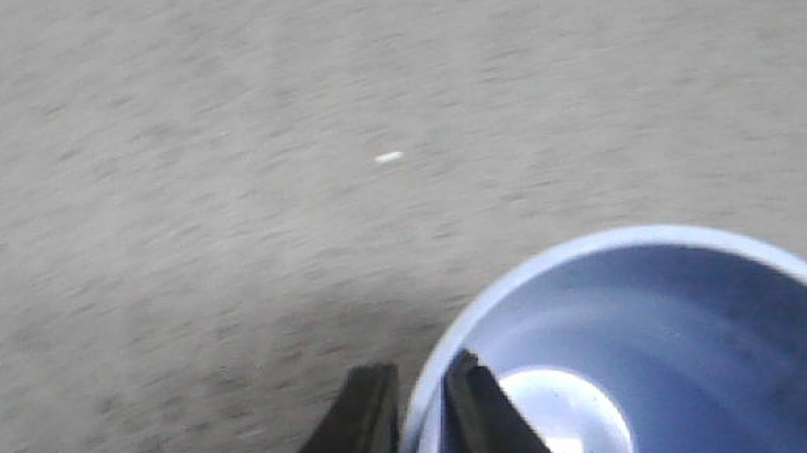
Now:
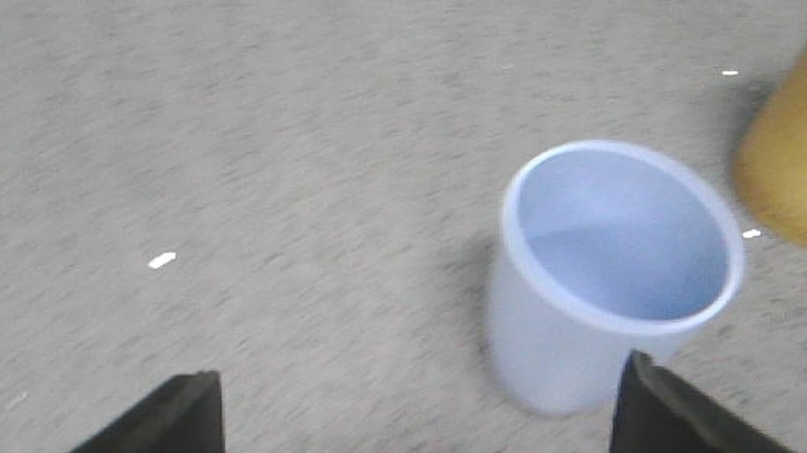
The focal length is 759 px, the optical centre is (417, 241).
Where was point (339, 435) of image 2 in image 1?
out of view
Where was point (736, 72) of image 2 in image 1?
out of view
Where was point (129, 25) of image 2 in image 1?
out of view
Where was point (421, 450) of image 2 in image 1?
out of view
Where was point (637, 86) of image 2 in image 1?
out of view
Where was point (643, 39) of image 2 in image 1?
out of view
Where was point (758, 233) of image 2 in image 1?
out of view
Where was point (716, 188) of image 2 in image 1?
out of view
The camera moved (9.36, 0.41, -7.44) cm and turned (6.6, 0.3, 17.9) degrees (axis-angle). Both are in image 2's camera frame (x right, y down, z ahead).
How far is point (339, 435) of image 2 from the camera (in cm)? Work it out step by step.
Match in image 1: out of view, so can't triangulate
Estimated depth ~ 31.2 cm
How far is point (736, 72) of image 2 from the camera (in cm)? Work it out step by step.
Match in image 1: out of view, so can't triangulate
Estimated depth ~ 46.5 cm
